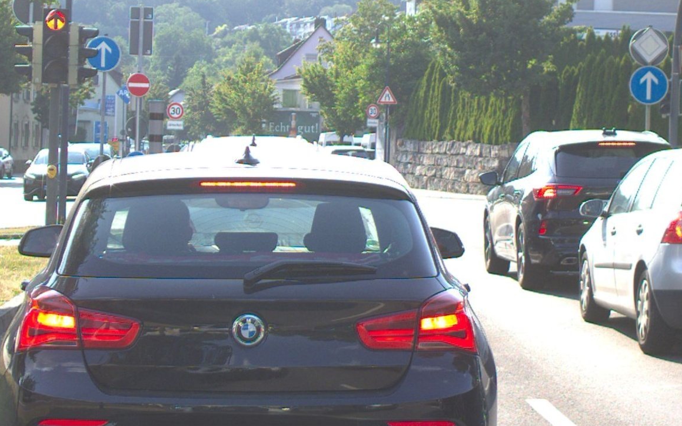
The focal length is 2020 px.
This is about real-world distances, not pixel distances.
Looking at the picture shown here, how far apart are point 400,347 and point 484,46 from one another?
189 ft

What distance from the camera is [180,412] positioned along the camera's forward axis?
21.2ft

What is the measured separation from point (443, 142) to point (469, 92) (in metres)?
3.36

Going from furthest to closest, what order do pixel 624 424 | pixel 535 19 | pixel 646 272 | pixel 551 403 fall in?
pixel 535 19
pixel 646 272
pixel 551 403
pixel 624 424

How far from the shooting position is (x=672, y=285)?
549 inches

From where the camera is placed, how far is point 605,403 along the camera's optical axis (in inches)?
462

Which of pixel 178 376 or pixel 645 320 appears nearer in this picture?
pixel 178 376

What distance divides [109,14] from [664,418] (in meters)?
24.0

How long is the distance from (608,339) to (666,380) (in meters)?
2.69

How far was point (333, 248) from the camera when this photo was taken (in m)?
7.01

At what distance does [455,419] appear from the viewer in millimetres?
6560

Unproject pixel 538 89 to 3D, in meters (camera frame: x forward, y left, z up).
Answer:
(64.33, -6.28, 3.89)

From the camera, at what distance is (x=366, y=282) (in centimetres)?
666

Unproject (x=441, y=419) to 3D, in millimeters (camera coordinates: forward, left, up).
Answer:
(6512, -322, -657)

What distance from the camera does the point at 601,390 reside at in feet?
40.6

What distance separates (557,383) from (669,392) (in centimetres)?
72

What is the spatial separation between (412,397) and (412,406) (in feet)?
0.21

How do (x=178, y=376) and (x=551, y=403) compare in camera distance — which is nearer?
(x=178, y=376)

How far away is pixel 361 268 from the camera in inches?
277

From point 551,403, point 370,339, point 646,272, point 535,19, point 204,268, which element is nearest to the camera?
point 370,339

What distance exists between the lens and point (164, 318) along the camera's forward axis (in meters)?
6.46

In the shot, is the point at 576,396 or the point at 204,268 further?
the point at 576,396

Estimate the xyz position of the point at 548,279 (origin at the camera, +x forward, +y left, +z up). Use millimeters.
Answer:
(20529, -2092, -668)
